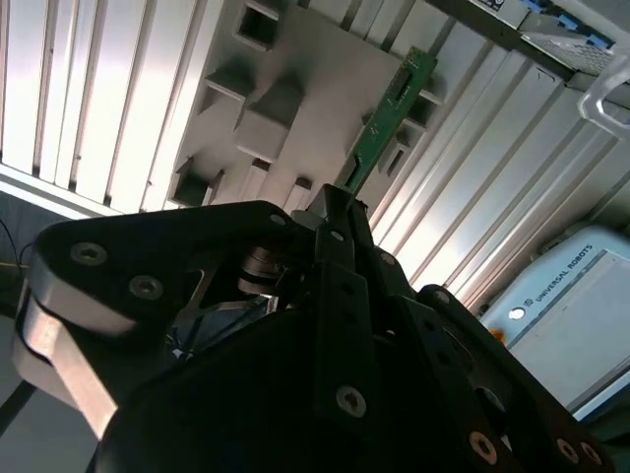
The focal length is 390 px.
1. depth of point x=494, y=246
437 mm
2. Compute the depth difference, point x=521, y=342 minus point x=238, y=59.
115 mm
3. Find out if point x=114, y=139 is farther than 200 mm from the camera
Yes
4. Out of point x=356, y=393 and point x=43, y=77, which is closer in?
Point x=356, y=393
5. Can you tell how far point x=449, y=370 is from the camera?
82 mm
6. what's the real distance point x=449, y=370 to point x=356, y=393
26 mm
